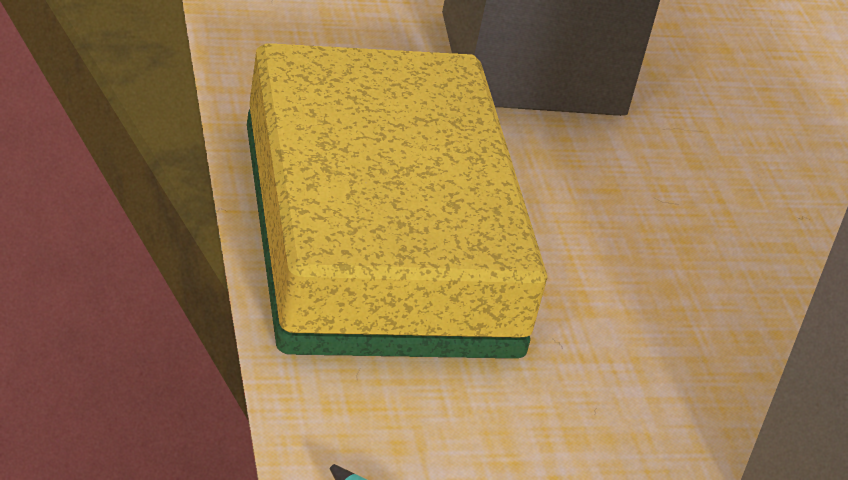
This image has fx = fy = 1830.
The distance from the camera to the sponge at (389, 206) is 43.6 cm.
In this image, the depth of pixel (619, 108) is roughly 52.9 cm.
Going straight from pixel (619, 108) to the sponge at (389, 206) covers 11.7 cm.
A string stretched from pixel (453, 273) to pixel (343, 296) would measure 2.6 cm.
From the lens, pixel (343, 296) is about 42.0 cm away.
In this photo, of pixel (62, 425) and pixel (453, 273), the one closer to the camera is pixel (453, 273).
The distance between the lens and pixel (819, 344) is 38.3 cm.
